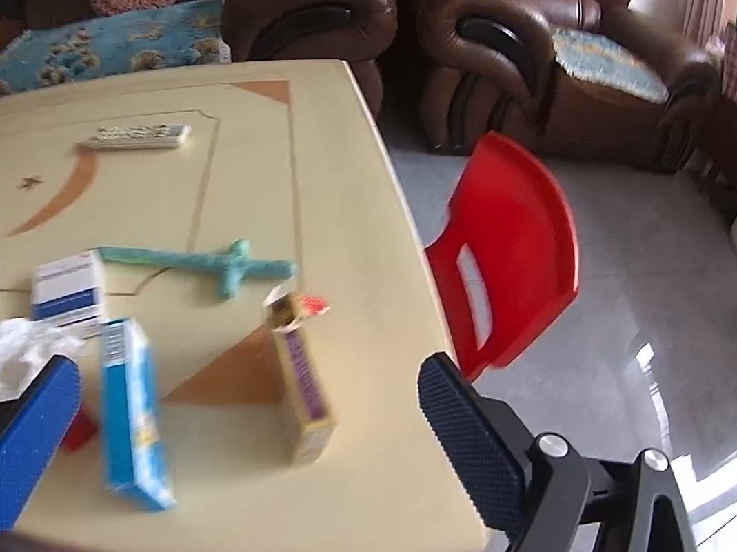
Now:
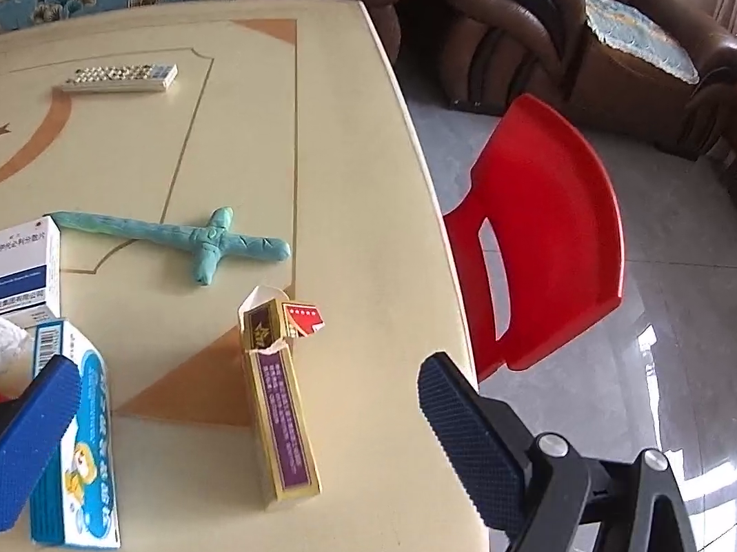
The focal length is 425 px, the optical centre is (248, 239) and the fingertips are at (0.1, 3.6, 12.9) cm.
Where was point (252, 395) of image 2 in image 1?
[276, 367]
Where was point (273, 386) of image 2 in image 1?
[294, 352]
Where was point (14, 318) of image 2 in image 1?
[71, 329]
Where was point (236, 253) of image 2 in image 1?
[253, 273]
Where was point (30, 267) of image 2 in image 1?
[81, 290]
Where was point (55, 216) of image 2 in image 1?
[99, 250]
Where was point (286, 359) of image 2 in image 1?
[303, 333]
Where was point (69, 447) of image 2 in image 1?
[138, 411]
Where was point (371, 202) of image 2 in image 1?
[361, 229]
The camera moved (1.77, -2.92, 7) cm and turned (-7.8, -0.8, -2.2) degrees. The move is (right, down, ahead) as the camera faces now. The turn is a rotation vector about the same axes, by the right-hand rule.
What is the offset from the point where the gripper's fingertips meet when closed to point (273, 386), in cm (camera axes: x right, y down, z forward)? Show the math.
Same point in image 1: (294, 352)
Lens distortion: small
With the camera's turn undone = (294, 352) rotated by (7.8, 0.8, 2.2) degrees = (296, 294)
Disparity in y = 294 − 386 = -92 px
Pixels from centre = 294 − 239 = 55 px
Depth = (focal length × move down − pixels from centre × move ahead) ÷ disparity = (425 × (-2.92) − 55 × 7) ÷ (-92) = (-1241 − 385) ÷ (-92) = -1626 ÷ (-92) = 17.7 cm
Right of the camera ≈ 1.1 cm
Down from the camera ≈ 6.4 cm
From the fingertips = (right, down, depth) − fingertips = (1.1, 6.4, 17.7) − (0.1, 3.6, 12.9) = (1.0, 2.8, 4.8) cm
Would closing now pinch that exact spot? no
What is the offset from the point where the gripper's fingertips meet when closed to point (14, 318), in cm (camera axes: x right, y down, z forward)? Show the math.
Same point in image 1: (71, 329)
Lens distortion: too large to triangulate
Depth ≈ 24.9 cm
Right of the camera ≈ -15.6 cm
Down from the camera ≈ 5.2 cm
From the fingertips = (right, down, depth) − fingertips = (-15.6, 5.2, 24.9) − (0.1, 3.6, 12.9) = (-15.7, 1.6, 12.0) cm
Would closing now pinch that exact spot? no
